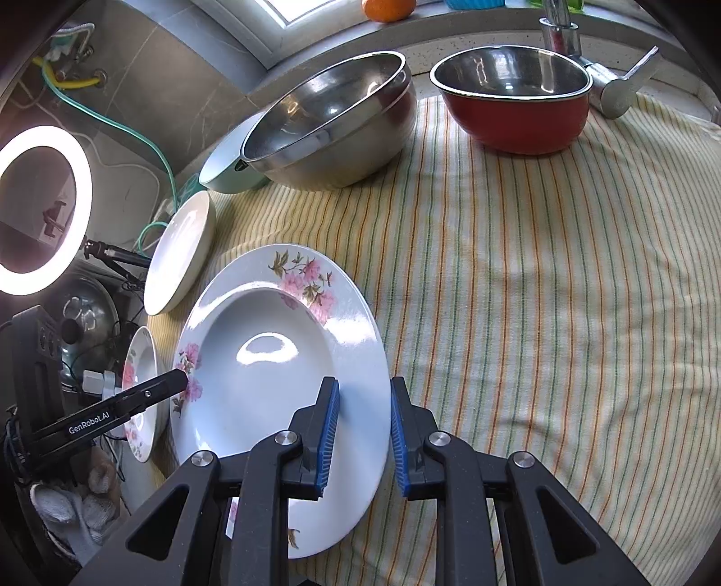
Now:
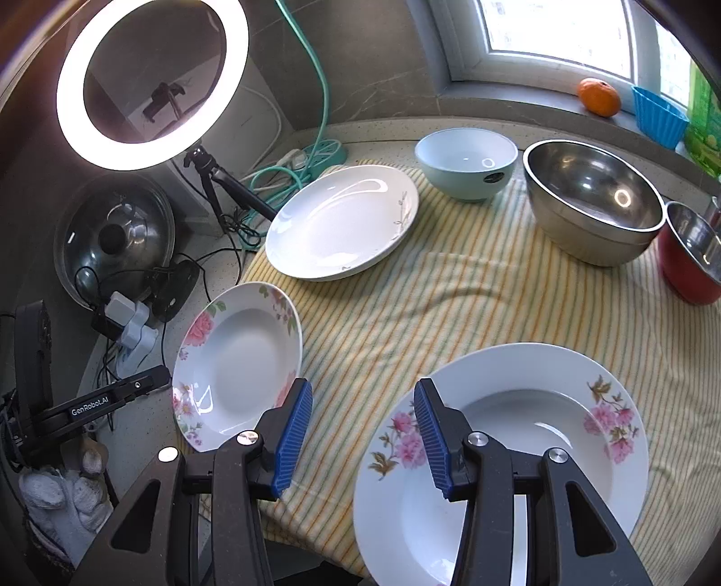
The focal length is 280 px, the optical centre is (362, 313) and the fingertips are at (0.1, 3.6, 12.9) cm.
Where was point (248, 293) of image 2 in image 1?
[141, 337]
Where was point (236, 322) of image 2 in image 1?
[144, 360]
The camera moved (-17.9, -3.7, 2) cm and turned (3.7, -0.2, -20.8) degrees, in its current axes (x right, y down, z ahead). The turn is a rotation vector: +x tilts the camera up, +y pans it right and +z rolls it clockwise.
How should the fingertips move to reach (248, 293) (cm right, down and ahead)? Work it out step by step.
Match in image 1: (141, 337)
Lens distortion: too large to triangulate
Depth by eye ≈ 27.6 cm
Right of the camera ≈ -11.9 cm
Down from the camera ≈ -2.1 cm
Offset = (right, down, depth) - fingertips = (-11.9, -2.1, 27.6) - (0.1, 3.6, 12.9) = (-12.0, -5.7, 14.7) cm
Between the fingers? no
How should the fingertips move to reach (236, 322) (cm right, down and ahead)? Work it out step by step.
Match in image 1: (144, 360)
Lens distortion: too large to triangulate
Depth by eye ≈ 28.4 cm
Right of the camera ≈ -13.8 cm
Down from the camera ≈ 1.0 cm
Offset = (right, down, depth) - fingertips = (-13.8, 1.0, 28.4) - (0.1, 3.6, 12.9) = (-13.9, -2.6, 15.5) cm
Between the fingers? no
